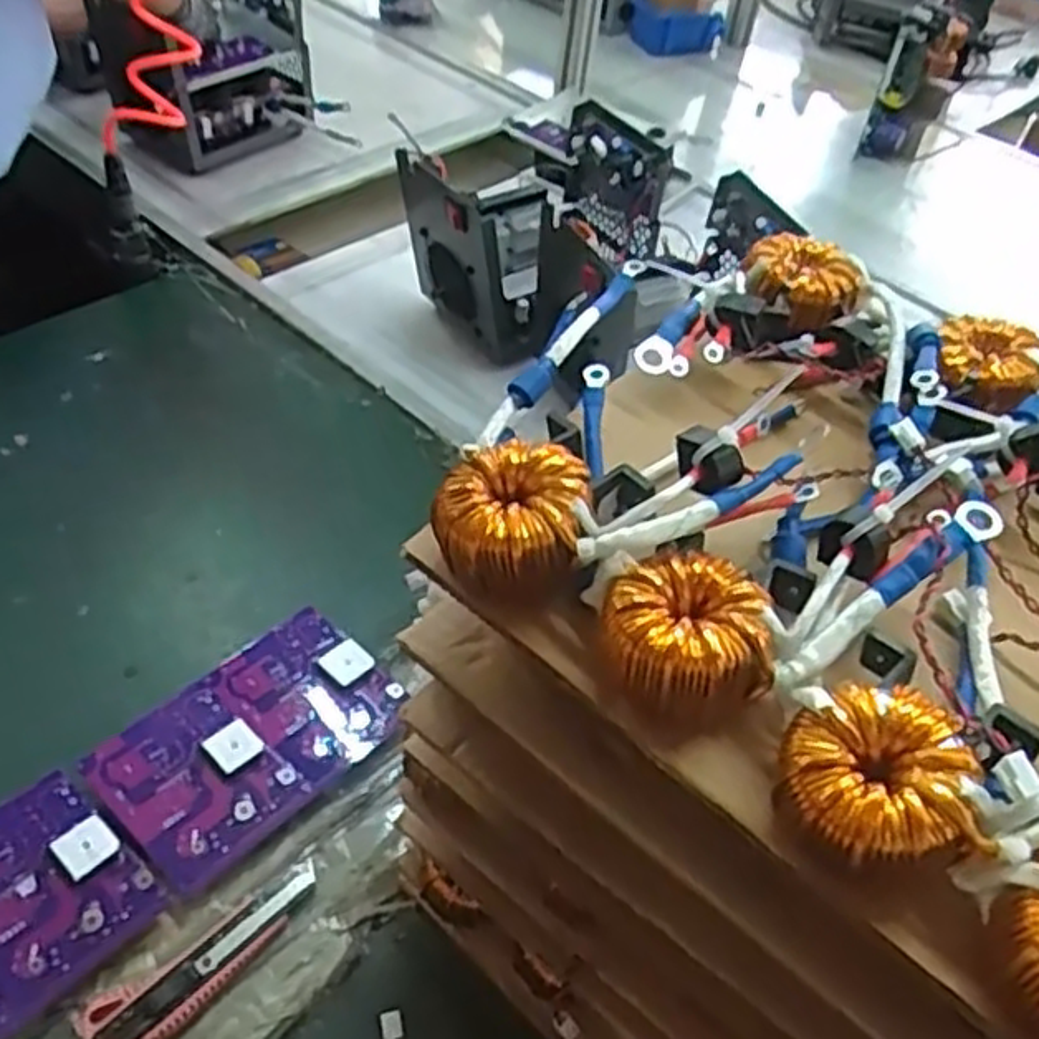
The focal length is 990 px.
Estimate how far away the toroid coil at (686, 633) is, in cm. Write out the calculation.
Endpoints: (599, 632), (769, 632)
Actual size ≈ 6.1 cm
Size in the image = 769 − 599 = 170 px
Depth = focal length × actual size ÷ size in the image = 990 × 6.1 ÷ 170 = 35.5 cm
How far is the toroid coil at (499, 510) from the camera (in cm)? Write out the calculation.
Endpoints: (516, 437), (516, 602)
Actual size ≈ 6.4 cm
Size in the image = 602 − 437 = 165 px
Depth = focal length × actual size ÷ size in the image = 990 × 6.4 ÷ 165 = 38.4 cm
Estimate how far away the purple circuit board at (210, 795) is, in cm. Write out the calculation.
Endpoints: (140, 852), (376, 663)
Actual size ≈ 20.9 cm
Size in the image = √((376 − 140)² + (852 − 663)²) = 302 px
Depth = focal length × actual size ÷ size in the image = 990 × 20.9 ÷ 302 = 68.5 cm
